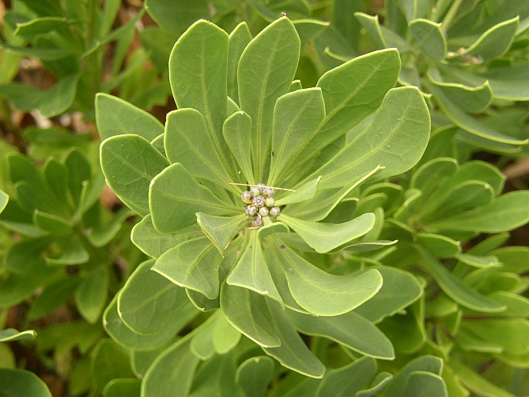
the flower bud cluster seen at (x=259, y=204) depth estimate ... 40 centimetres
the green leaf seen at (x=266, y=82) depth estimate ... 38 centimetres
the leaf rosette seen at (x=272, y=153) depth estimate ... 40 centimetres
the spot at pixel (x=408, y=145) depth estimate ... 37 centimetres
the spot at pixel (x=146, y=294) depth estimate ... 40 centimetres
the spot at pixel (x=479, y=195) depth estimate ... 49 centimetres
